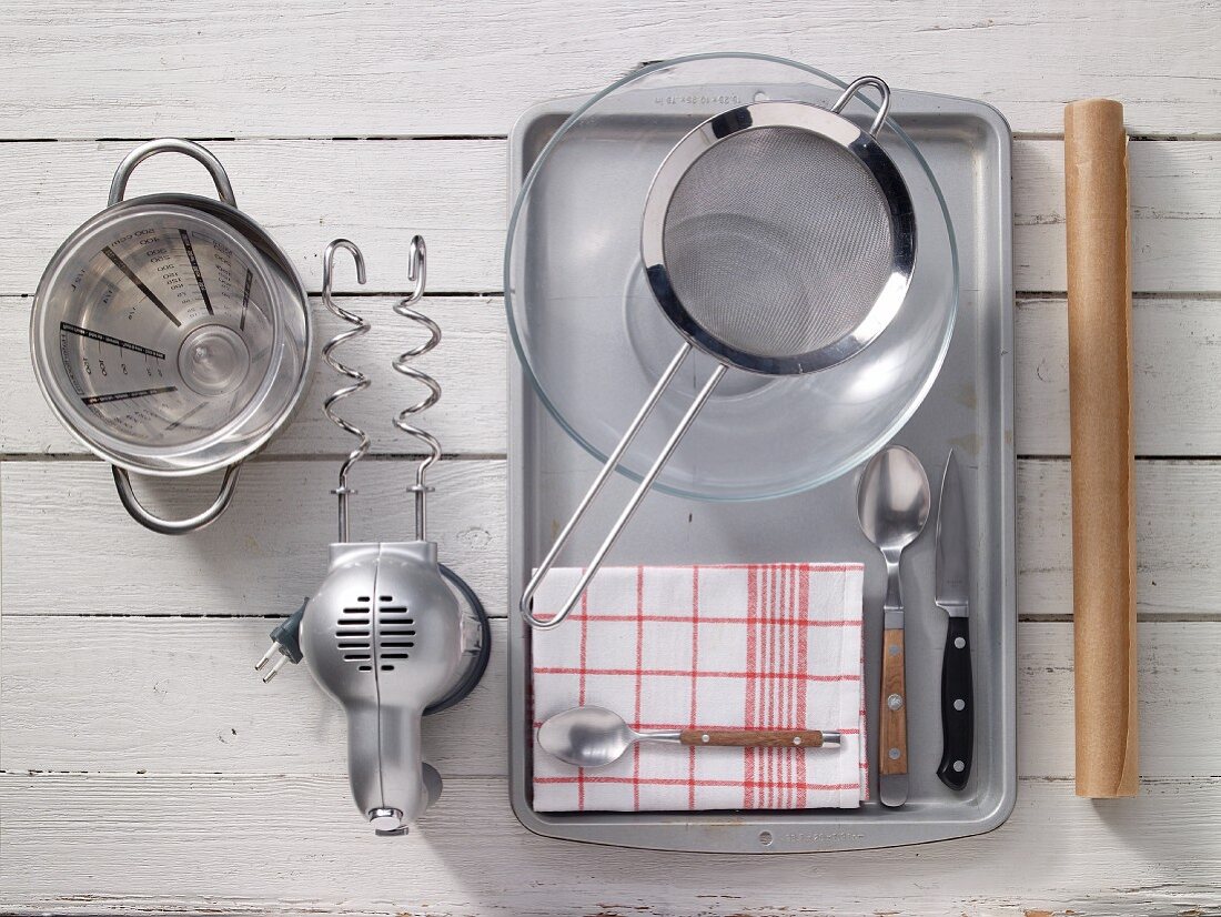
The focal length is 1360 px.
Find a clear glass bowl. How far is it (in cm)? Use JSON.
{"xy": [633, 336], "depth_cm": 72.8}
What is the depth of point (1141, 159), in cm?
77.3
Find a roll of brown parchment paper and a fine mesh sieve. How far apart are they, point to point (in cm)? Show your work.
Roll of brown parchment paper: at (1099, 446), depth ≈ 74.3 cm
Fine mesh sieve: at (764, 263), depth ≈ 71.5 cm
Offset across the image ≈ 20.9 cm
Depth offset = 74.3 - 71.5 = 2.8 cm
Distance = √(offset across the image² + depth offset²) = √(20.9² + 2.8²) = 21.1 cm
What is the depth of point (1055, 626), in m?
0.767
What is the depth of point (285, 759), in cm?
77.1
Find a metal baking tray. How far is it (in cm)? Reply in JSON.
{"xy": [819, 526], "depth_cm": 76.1}
